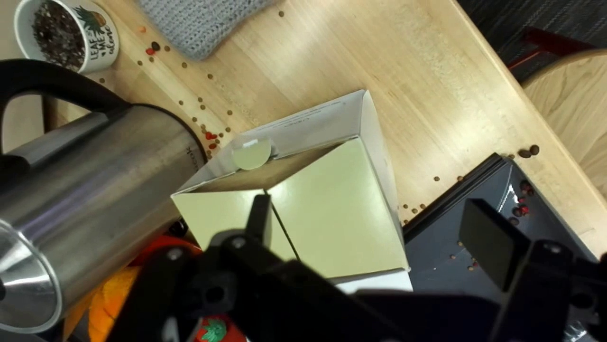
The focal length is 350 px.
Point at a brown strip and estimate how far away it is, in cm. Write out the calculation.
Position in the image: (279, 169)
Opposite edges: (264, 165), (271, 187)
Apparent span = √((271 - 264)² + (187 - 165)²) = 23 px
Real span ≈ 1.7 cm
Depth = focal length × real span / apparent span = 350 × 1.7 / 23 = 25.9 cm
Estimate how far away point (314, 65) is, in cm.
35.9
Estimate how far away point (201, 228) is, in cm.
27.9
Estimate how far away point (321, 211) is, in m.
0.24
